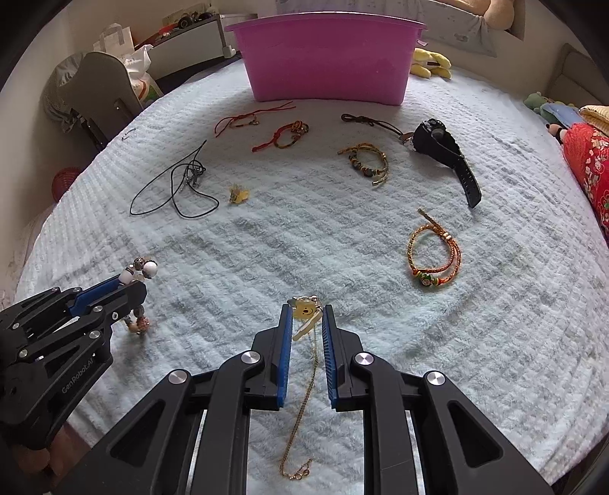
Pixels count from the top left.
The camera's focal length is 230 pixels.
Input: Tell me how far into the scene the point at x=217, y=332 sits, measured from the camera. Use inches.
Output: 6
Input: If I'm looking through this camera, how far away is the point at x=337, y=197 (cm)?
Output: 23
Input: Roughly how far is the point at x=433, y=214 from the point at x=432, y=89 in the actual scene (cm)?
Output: 52
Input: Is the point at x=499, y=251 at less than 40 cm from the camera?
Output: yep
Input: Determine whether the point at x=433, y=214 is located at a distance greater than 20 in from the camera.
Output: nope
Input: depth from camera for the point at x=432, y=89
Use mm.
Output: 436
